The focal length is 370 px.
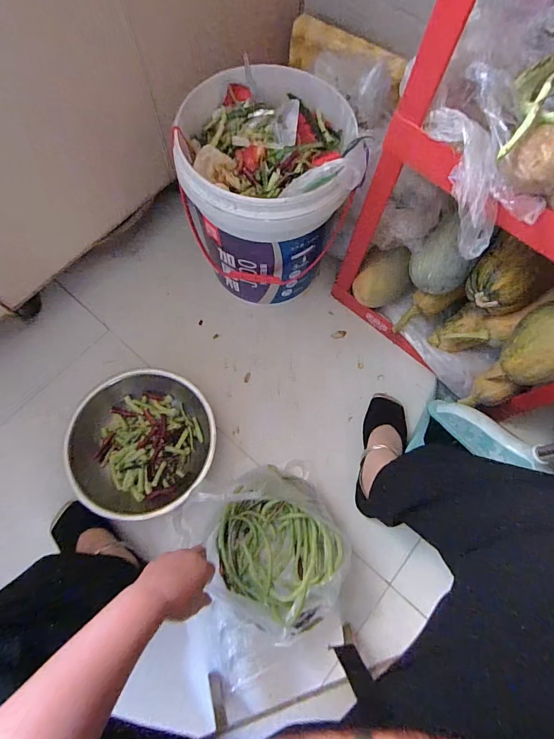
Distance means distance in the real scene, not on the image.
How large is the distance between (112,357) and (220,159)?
0.504 meters

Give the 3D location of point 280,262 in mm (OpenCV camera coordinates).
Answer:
(6, -202, 700)

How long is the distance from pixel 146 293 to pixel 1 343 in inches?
12.74

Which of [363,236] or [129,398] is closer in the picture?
[363,236]

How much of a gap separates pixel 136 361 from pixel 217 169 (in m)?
0.458

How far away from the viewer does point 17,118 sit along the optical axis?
0.621 m

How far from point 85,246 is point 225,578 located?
2.330ft

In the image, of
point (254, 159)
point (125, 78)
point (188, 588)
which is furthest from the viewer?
point (125, 78)

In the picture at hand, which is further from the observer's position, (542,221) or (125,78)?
(125,78)

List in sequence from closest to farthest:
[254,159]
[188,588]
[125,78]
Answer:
[188,588], [254,159], [125,78]

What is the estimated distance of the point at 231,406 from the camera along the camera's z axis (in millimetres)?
806

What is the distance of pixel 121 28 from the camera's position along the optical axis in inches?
23.96

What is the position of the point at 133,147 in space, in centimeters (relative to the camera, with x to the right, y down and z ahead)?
(-29.0, -45.0, 75.2)

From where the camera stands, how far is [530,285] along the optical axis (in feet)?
2.135

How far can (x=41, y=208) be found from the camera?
695mm

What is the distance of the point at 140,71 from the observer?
0.657 meters

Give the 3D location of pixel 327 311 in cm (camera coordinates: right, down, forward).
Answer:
(12.0, -13.9, 89.1)

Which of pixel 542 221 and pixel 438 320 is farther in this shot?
pixel 438 320

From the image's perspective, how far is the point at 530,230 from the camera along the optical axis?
46.5 cm

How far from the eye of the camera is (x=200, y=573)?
18.64 inches

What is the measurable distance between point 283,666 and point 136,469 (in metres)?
0.457

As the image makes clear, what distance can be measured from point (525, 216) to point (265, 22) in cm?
72.8

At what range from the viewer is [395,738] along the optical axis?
0.618ft
